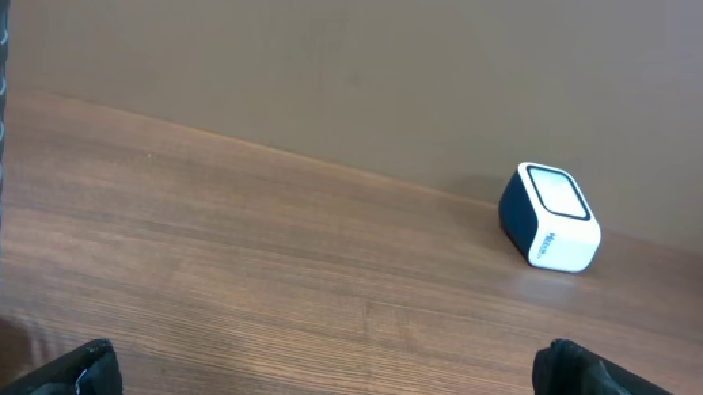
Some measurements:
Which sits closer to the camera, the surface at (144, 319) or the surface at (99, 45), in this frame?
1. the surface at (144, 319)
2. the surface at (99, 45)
1.
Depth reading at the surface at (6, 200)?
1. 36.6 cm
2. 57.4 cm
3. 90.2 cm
1.
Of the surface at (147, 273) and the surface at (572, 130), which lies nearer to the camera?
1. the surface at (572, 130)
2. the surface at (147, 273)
2.
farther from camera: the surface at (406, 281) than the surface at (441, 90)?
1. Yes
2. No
2.
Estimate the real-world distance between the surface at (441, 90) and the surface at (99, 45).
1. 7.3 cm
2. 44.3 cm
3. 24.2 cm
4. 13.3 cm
2.
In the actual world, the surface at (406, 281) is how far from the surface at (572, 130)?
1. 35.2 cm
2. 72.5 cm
1.
